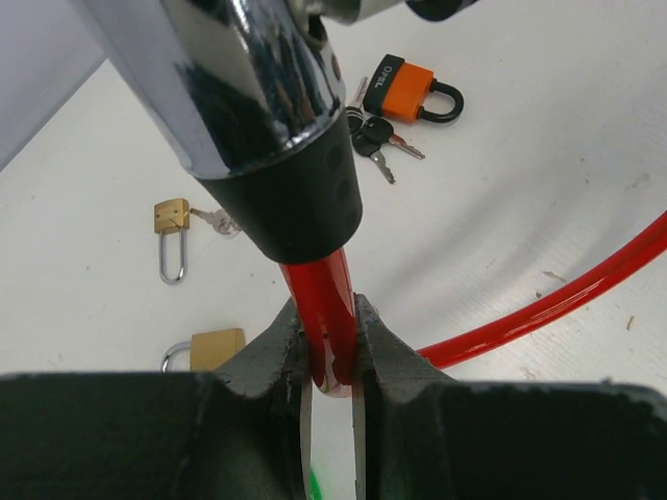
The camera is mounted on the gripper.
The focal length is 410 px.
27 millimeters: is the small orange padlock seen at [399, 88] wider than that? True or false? true
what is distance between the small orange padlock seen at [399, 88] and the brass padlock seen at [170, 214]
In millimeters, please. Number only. 215
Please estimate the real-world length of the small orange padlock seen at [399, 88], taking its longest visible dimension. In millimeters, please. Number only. 73
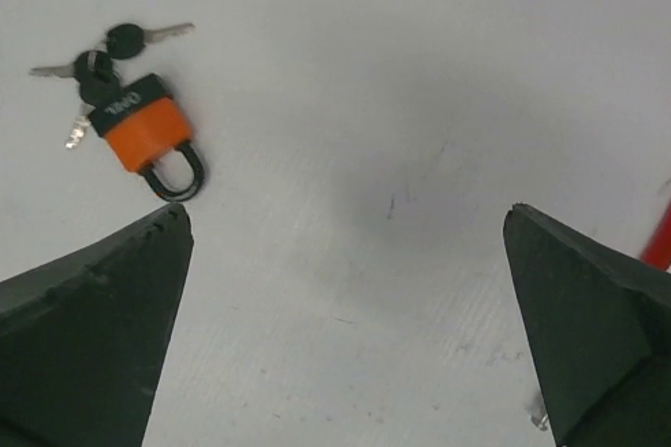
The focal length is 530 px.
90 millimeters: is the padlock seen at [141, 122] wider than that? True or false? false
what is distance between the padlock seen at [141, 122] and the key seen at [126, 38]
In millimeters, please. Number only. 59
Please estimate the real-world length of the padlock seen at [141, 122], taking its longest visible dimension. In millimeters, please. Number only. 71
